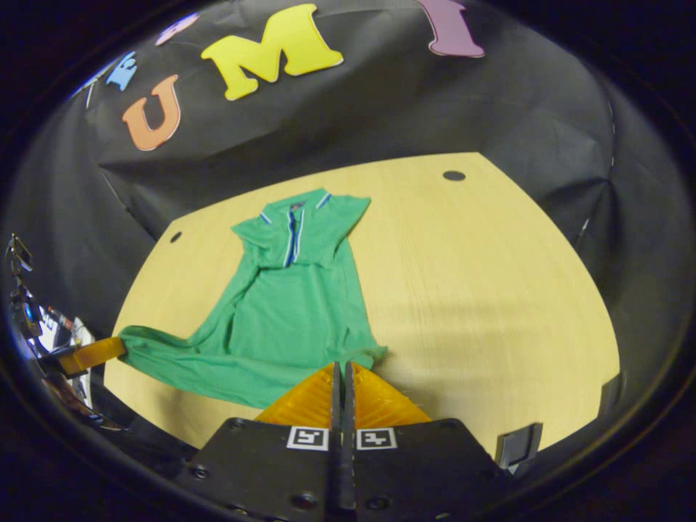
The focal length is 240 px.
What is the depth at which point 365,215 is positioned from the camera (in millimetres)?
438

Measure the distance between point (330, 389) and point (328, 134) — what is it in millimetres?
659

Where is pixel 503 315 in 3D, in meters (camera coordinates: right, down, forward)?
(0.200, 0.077, 0.241)

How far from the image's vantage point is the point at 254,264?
38.5 cm

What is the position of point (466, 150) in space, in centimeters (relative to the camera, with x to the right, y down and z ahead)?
(34.9, -37.1, 54.4)

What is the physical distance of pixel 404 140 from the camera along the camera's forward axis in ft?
1.815

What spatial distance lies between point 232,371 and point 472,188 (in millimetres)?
573

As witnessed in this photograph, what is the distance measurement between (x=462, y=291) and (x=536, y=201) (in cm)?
48.5

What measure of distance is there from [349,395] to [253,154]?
2.422ft

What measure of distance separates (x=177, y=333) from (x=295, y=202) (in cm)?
42.0

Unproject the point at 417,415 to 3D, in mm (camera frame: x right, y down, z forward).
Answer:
(31, 77, 77)

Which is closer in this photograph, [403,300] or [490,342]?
[490,342]

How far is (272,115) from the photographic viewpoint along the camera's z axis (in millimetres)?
495

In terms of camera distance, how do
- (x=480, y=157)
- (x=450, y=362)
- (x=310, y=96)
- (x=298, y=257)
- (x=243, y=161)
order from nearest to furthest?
(x=450, y=362) < (x=298, y=257) < (x=310, y=96) < (x=480, y=157) < (x=243, y=161)

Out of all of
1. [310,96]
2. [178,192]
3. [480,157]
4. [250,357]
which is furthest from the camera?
[178,192]

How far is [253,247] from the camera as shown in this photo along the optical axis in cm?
43.0

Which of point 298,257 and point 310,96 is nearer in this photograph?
point 298,257

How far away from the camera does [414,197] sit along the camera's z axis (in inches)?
17.58

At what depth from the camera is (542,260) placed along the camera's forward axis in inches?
10.71

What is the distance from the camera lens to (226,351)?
0.282 m

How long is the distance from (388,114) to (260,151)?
39.1cm

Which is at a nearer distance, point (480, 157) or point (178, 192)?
point (480, 157)

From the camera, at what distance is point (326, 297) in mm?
323
